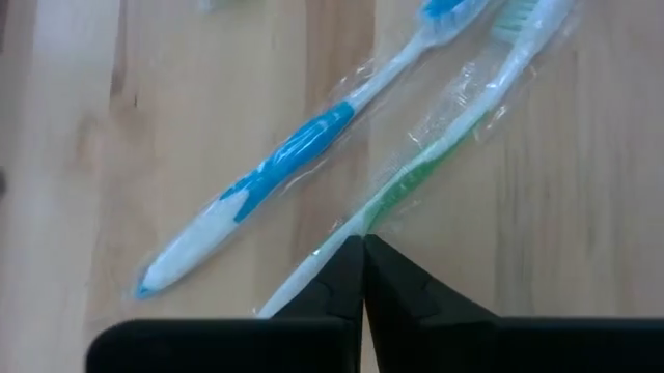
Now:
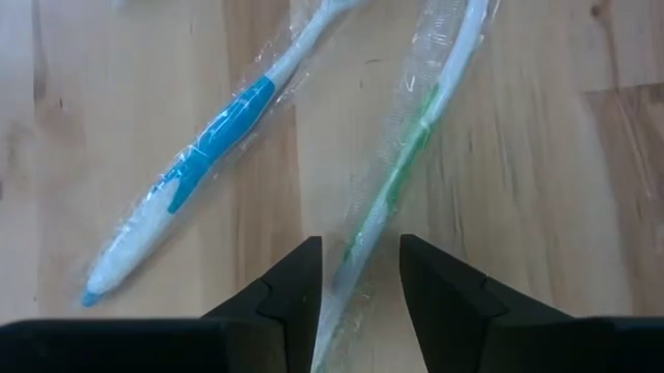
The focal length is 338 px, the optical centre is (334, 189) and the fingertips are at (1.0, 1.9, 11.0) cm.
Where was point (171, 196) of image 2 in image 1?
[238, 206]
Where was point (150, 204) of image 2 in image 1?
[216, 212]
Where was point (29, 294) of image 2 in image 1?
[80, 281]
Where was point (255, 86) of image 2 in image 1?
[335, 111]
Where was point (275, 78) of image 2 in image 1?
[355, 105]
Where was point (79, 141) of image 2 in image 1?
[149, 140]
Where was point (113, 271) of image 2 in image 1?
[172, 270]
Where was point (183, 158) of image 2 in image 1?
[255, 171]
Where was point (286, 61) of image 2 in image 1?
[367, 90]
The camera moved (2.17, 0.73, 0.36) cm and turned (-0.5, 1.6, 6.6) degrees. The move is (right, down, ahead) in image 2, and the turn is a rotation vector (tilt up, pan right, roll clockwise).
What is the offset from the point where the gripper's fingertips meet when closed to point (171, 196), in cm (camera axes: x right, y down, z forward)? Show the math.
In image 1: (238, 206)
Lens distortion: small
With the camera's turn undone = (238, 206) rotated by (0.5, -1.6, -6.6) degrees = (230, 215)
Shift in x = 230 - 171 = 59 px
Pixels from centre = 230 - 334 = -104 px
Depth = (focal length * move right - pixels from centre * move ahead) / shift = (338 * 2.17 - (-104) * 0.36) / 59 = (733.46 - (-37.44)) / 59 = 770.9 / 59 = 13.1 cm
Right of the camera = (x - centre x) * depth / focal length = (171 - 334) * 13.1 / 338 = -6.3 cm
Down from the camera = (y - centre y) * depth / focal length = (196 - 189) * 13.1 / 338 = 0.3 cm
From the fingertips = (right, down, depth) - fingertips = (-6.3, 0.3, 13.1) - (1.0, 1.9, 11.0) = (-7.3, -1.6, 2.1) cm
Would closing now pinch that exact spot? no
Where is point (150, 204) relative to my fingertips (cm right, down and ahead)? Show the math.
In image 1: (216, 212)
Lens distortion: small
With the camera's turn undone = (216, 212) rotated by (0.5, -1.6, -6.6) degrees = (209, 223)
Shift in x = 209 - 150 = 59 px
Pixels from centre = 209 - 334 = -125 px
Depth = (focal length * move right - pixels from centre * move ahead) / shift = (338 * 2.17 - (-125) * 0.36) / 59 = (733.46 - (-45)) / 59 = 778.46 / 59 = 13.2 cm
Right of the camera = (x - centre x) * depth / focal length = (150 - 334) * 13.2 / 338 = -7.2 cm
Down from the camera = (y - centre y) * depth / focal length = (204 - 189) * 13.2 / 338 = 0.6 cm
From the fingertips = (right, down, depth) - fingertips = (-7.2, 0.6, 13.2) - (1.0, 1.9, 11.0) = (-8.2, -1.3, 2.2) cm
Would closing now pinch that exact spot? no
